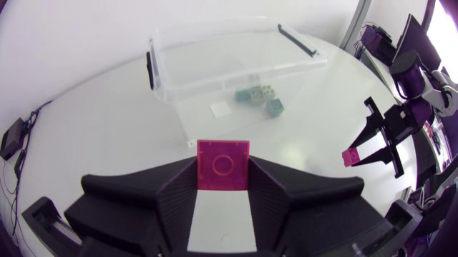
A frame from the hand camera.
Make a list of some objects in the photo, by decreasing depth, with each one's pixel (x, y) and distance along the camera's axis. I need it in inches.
clear plastic container: [199, 68], 13.2 in
teal plastic block: [275, 107], 12.8 in
teal plastic block: [268, 91], 10.1 in
white square piece: [219, 109], 9.8 in
teal plastic block: [242, 95], 9.4 in
white square piece: [222, 223], 9.0 in

